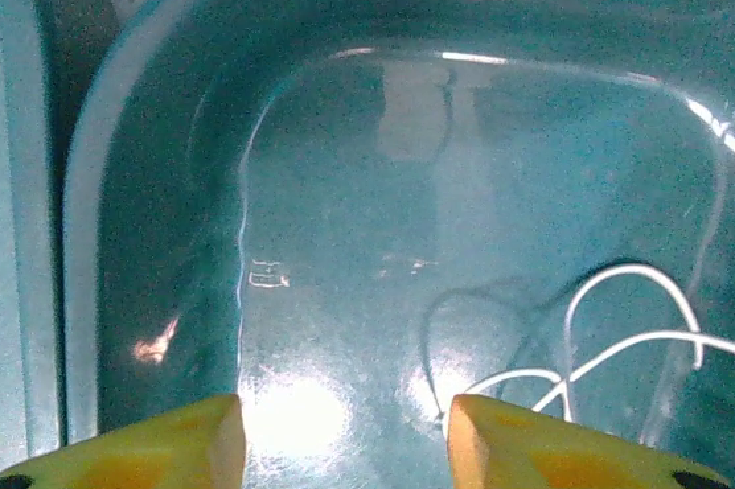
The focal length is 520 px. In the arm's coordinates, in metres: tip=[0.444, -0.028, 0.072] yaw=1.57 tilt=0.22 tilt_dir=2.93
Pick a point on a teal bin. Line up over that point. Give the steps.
Teal bin: at (365, 143)
Spot straight below the gripper: (336, 307)
Gap right in the picture ≈ 0.008 m
Gap up in the picture ≈ 0.045 m
Picture right, in the arm's axes = (cos(yaw), sin(yaw)) = (cos(1.57), sin(1.57)) = (0.001, 1.000)
Picture up, in the arm's axes = (-sin(yaw), cos(yaw)) = (-1.000, 0.001)
Move = gap right × picture right + gap up × picture up = 0.008 × (0.001, 1.000) + 0.045 × (-1.000, 0.001) = (-0.045, 0.008) m
Target = tip + move = (0.444, -0.028) + (-0.045, 0.008) = (0.399, -0.020) m
Length of the move = √((-0.045)² + 0.008²) = 0.046 m
Lined up before the move (within 0.02 m)? 0.046 ≥ 0.02, so no
